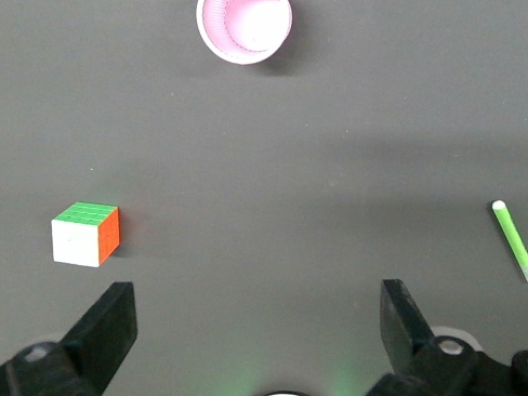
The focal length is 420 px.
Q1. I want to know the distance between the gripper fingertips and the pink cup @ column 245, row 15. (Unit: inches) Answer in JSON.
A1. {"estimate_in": 15.6}

